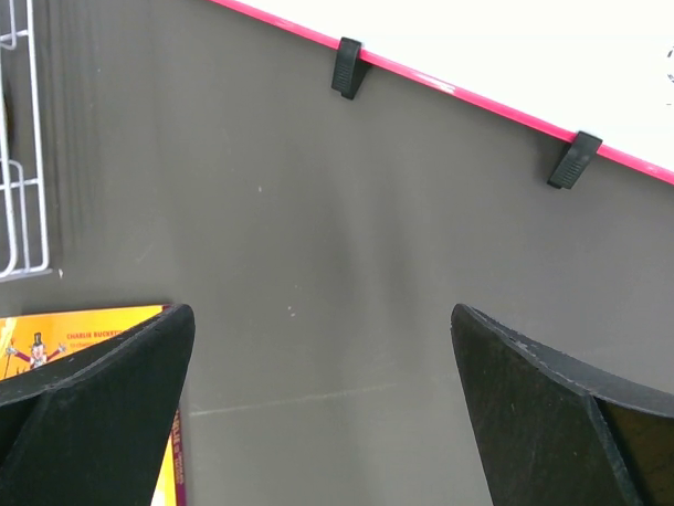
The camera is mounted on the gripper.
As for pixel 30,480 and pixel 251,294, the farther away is pixel 251,294.
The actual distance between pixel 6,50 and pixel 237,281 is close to 26.7 cm.
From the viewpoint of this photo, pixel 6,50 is 33.7 cm away.
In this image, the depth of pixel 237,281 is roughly 29.6 cm.
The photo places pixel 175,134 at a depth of 30.9 cm.
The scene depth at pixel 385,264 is 27.9 cm.
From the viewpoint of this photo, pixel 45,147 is 32.7 cm away.
